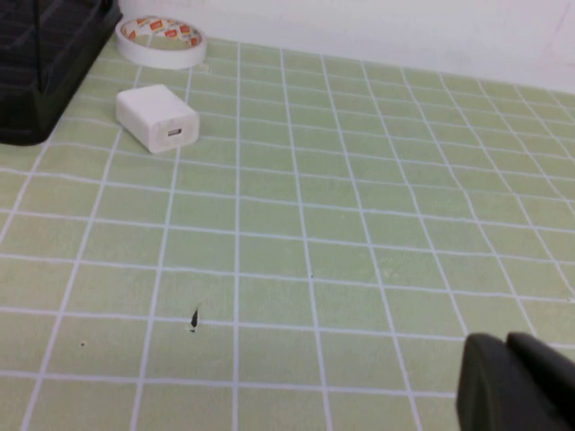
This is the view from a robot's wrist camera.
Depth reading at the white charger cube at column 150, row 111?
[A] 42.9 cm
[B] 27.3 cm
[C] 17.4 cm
A

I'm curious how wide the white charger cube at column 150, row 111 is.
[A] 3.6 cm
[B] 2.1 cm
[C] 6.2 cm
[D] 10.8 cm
C

